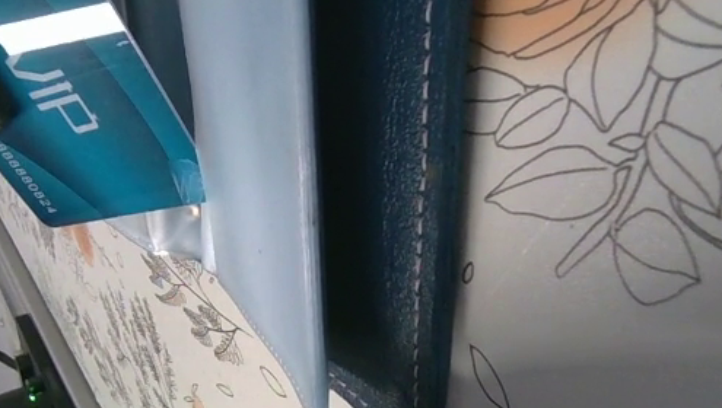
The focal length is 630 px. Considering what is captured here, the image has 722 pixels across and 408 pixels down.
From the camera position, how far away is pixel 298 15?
0.285 ft

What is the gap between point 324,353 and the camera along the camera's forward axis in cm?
10.6

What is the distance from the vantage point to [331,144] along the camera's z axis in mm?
98

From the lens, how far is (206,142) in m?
0.13

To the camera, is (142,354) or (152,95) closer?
(152,95)

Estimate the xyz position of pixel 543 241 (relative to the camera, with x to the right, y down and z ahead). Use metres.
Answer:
(0.021, 0.004, 0.071)

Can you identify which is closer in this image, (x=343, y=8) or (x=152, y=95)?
(x=343, y=8)

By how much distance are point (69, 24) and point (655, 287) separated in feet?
0.36

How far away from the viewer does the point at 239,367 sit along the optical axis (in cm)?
15.8

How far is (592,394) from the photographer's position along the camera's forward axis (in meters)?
0.07

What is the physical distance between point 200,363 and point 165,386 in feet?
0.16

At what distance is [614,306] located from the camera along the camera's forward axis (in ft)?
0.21

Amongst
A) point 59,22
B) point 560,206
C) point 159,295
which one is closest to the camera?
point 560,206

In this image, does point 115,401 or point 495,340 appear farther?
point 115,401

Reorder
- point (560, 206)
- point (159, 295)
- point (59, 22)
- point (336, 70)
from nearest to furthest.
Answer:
point (560, 206) → point (336, 70) → point (59, 22) → point (159, 295)

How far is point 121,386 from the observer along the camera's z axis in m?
0.28

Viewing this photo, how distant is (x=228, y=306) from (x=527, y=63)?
0.11 metres

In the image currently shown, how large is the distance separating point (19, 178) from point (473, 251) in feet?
0.37

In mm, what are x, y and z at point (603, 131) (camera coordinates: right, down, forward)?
(24, -7, 62)

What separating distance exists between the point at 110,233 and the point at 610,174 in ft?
0.68

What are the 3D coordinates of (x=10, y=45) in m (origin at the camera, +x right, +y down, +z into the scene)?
(-0.067, -0.030, 0.121)

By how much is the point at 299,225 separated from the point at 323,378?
2.9 cm

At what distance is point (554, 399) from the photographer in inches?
2.93
